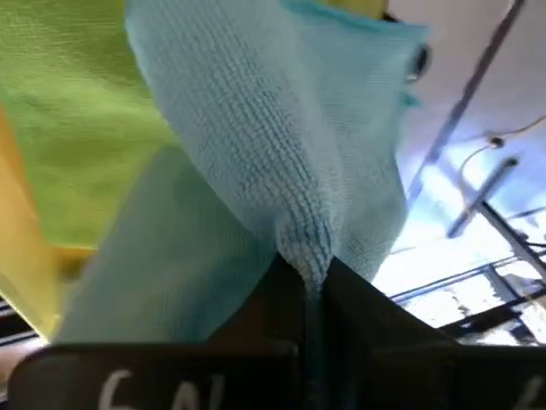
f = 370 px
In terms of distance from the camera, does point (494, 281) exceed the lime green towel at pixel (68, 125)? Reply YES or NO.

YES.

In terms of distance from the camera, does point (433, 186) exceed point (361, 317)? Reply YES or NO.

YES.

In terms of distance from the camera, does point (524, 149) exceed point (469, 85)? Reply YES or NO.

YES.

